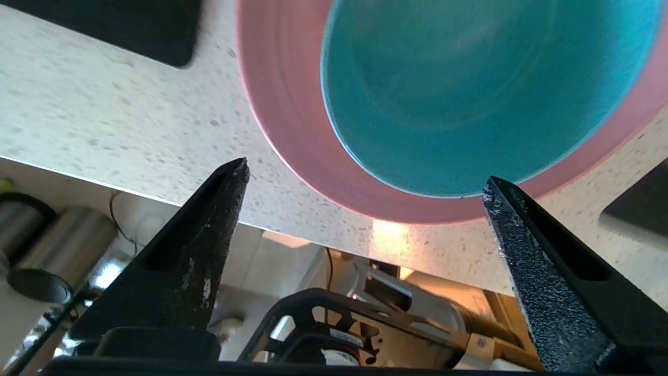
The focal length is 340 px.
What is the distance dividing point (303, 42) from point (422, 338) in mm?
347

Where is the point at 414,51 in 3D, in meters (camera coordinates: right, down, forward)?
(0.042, -0.072, 0.172)

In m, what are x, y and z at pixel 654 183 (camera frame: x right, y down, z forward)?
(0.233, -0.007, 0.240)

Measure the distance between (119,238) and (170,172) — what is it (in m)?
1.347

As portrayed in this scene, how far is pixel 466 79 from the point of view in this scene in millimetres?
180

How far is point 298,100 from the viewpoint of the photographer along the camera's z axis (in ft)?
0.584

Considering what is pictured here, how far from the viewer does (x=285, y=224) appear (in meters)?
0.253

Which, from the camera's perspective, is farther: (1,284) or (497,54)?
(1,284)

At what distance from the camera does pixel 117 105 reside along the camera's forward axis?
194 millimetres

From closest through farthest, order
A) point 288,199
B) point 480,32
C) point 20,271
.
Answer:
point 480,32
point 288,199
point 20,271

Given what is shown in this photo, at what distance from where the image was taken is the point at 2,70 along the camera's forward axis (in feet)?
0.590

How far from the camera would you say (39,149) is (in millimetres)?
214

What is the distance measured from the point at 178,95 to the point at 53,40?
0.063 m

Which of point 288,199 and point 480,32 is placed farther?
point 288,199

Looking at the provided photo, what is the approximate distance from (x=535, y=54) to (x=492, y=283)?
208mm

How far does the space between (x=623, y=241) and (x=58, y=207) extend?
1.590 m

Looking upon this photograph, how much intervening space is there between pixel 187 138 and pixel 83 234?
130.9cm

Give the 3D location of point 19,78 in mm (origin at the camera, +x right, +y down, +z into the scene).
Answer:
(-172, -63, 183)

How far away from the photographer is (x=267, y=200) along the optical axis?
0.787ft

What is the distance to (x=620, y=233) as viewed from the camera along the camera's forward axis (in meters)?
0.276

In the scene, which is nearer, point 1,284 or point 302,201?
point 302,201

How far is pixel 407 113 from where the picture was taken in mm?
184

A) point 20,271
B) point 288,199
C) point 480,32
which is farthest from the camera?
point 20,271
